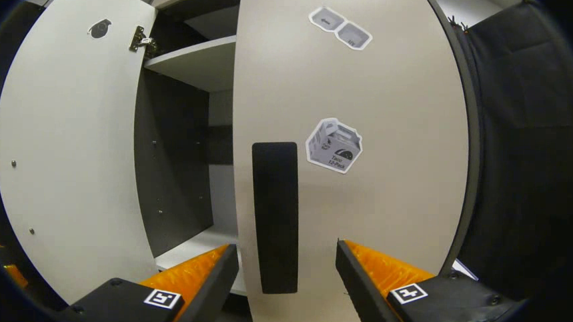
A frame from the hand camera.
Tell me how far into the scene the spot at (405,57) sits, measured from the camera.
0.167 m
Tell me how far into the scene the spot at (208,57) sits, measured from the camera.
0.324 m
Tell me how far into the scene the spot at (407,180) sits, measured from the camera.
0.179 m
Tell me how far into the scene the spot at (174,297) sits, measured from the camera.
0.064 m
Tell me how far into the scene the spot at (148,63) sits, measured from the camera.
0.295 m
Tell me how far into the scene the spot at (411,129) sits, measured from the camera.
0.174 m
